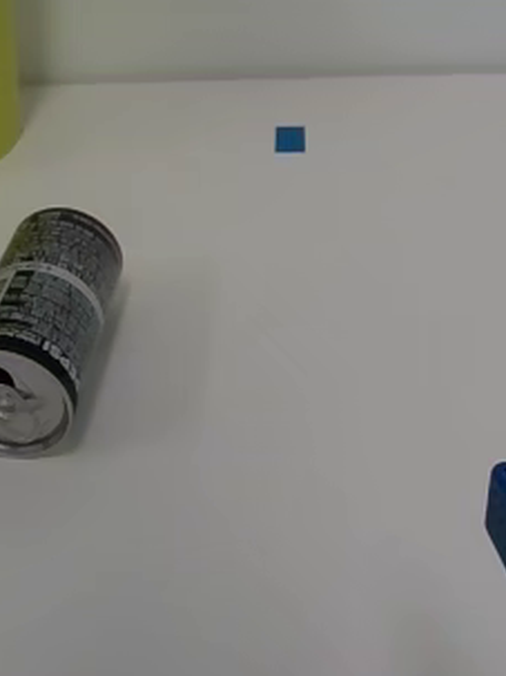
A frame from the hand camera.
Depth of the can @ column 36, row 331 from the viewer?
approximately 32.1 centimetres
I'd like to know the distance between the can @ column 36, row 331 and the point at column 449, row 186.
approximately 28.3 centimetres
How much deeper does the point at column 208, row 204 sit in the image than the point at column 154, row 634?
approximately 21.3 centimetres
